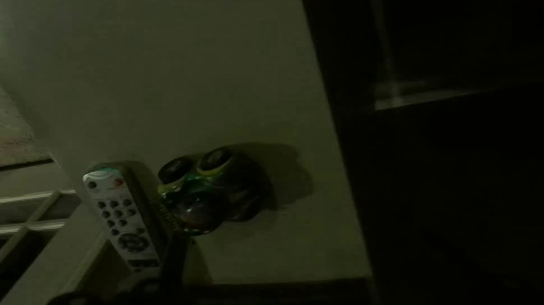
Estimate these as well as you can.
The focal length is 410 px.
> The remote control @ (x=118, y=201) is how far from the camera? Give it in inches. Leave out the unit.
14.6
